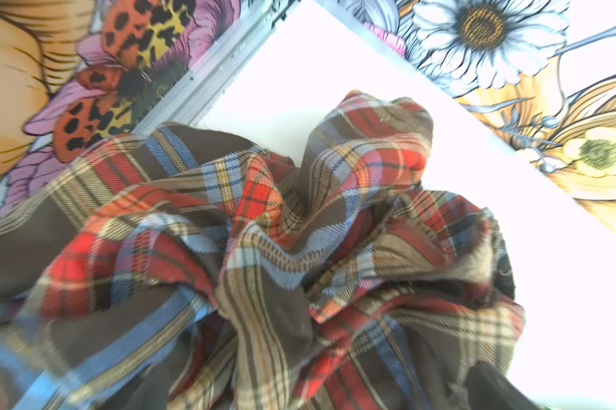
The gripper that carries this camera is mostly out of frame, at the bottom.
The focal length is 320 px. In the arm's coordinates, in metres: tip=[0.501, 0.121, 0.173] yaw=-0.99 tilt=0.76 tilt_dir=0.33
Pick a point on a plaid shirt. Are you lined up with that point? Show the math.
Plaid shirt: pixel (313, 290)
Where the gripper would land if lowered straight down: (296, 362)
Gap right in the image ≈ 0.007 m
Gap up in the image ≈ 0.027 m
Image right, in the arm's axes = (cos(yaw), sin(yaw)) = (cos(-0.99), sin(-0.99)) = (0.549, -0.836)
Image up, in the arm's axes = (-sin(yaw), cos(yaw)) = (0.836, 0.549)
Move = gap right × image right + gap up × image up = 0.007 × (0.549, -0.836) + 0.027 × (0.836, 0.549) = (0.026, 0.009) m
Goal = tip + move = (0.501, 0.121) + (0.026, 0.009) = (0.527, 0.130) m
Length of the move = √(0.026² + 0.009²) = 0.028 m
Lined up (within 0.02 m)? 0.028 ≥ 0.02, so no
